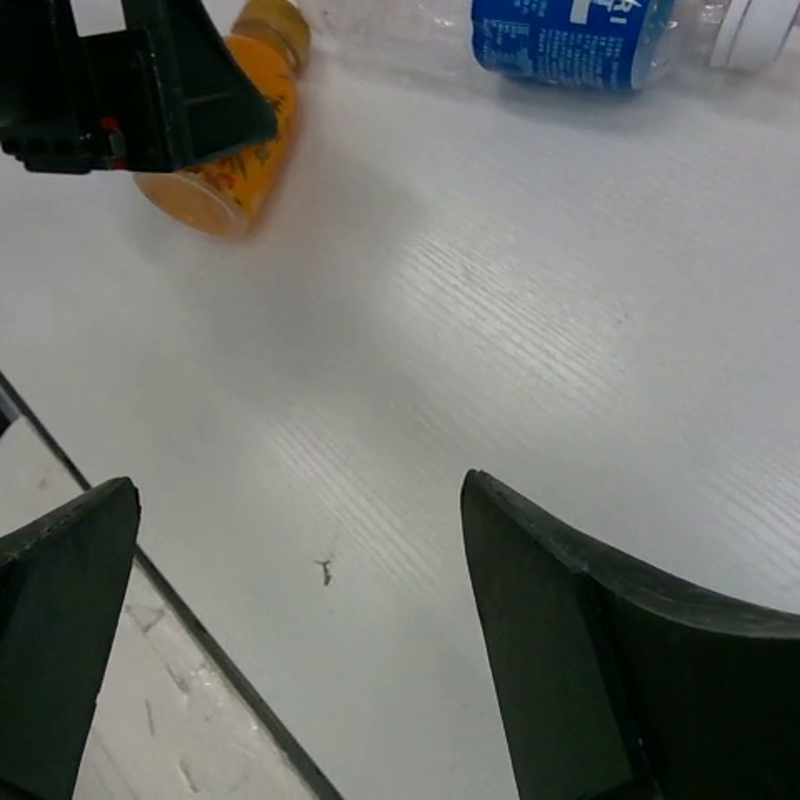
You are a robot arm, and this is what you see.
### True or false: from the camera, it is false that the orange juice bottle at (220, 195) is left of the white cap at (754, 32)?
false

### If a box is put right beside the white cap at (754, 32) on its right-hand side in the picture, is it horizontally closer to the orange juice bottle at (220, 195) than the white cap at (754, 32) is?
no

